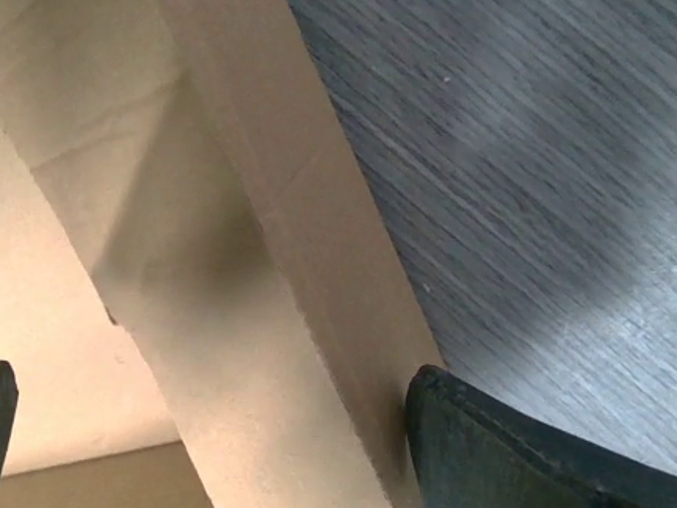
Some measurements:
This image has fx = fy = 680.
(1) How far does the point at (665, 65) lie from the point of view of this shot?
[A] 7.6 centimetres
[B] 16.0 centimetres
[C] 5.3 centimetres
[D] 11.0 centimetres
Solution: B
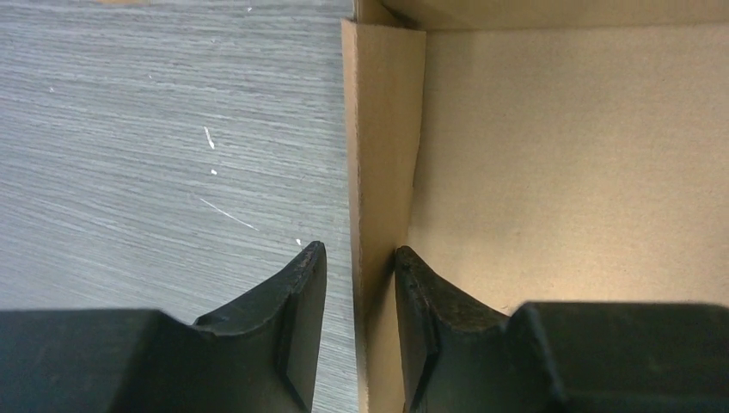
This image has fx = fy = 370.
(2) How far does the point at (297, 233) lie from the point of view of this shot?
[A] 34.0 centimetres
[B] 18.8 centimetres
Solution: B
